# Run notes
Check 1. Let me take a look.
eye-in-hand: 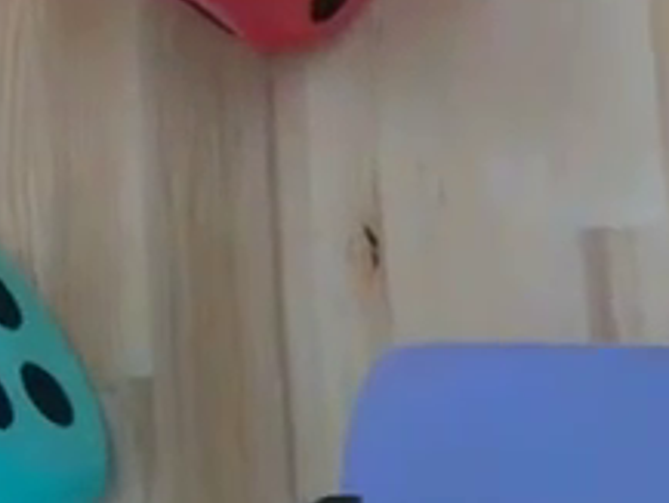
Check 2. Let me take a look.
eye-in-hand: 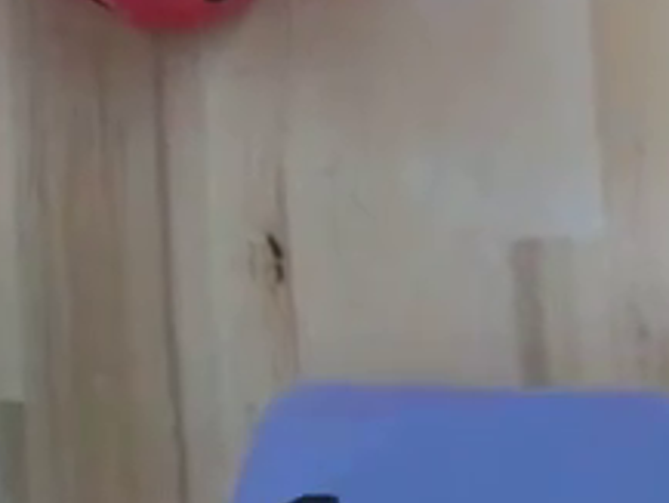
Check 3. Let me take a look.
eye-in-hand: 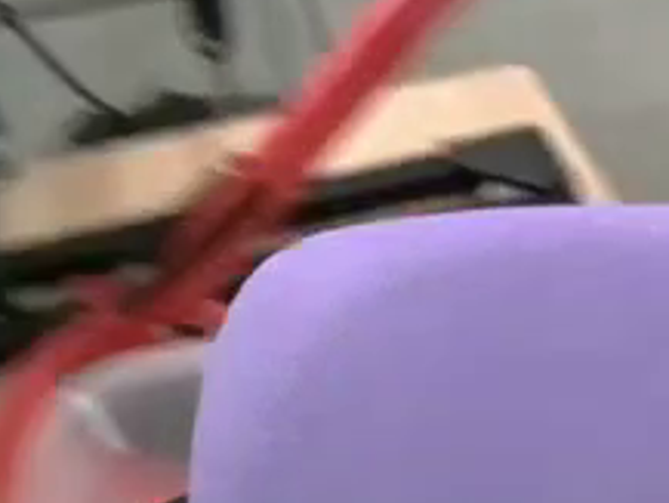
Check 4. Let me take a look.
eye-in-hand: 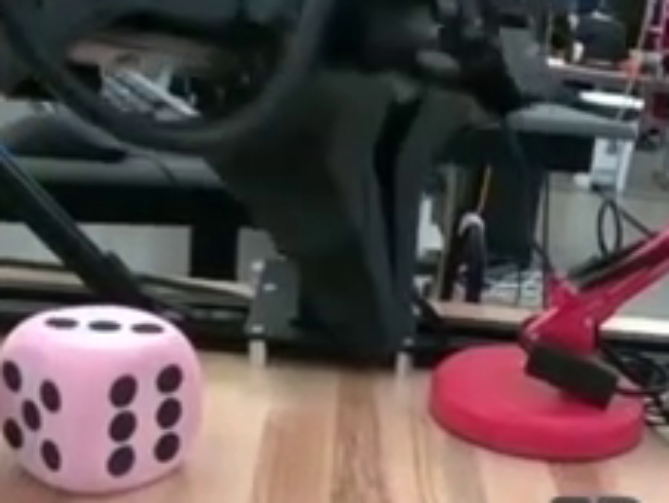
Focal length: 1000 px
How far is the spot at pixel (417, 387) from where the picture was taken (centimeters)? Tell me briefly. Maybe 71.9 centimeters.
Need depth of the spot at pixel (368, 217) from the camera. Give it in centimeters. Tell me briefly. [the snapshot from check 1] 25.9 centimeters.
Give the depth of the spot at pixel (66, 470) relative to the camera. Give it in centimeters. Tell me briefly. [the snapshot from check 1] It's 23.2 centimeters away.
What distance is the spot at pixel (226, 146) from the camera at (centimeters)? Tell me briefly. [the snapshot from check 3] It's about 64.6 centimeters away.
